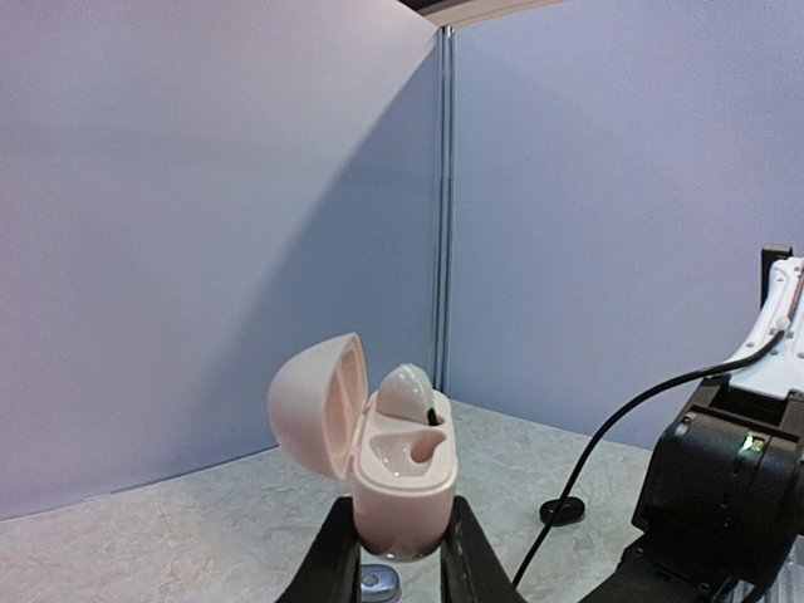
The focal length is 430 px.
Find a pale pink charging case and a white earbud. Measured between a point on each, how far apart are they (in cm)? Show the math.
Pale pink charging case: at (397, 464), depth ≈ 7.8 cm
White earbud: at (406, 390), depth ≈ 9.0 cm
Gap in the image plane ≈ 1.2 cm
Depth gap = 9.0 - 7.8 = 1.2 cm
Total distance = √(gap in the image plane² + depth gap²) = √(1.2² + 1.2²) = 1.7 cm
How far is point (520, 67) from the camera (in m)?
0.860
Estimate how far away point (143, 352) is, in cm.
53.9
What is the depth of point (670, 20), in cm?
61.0
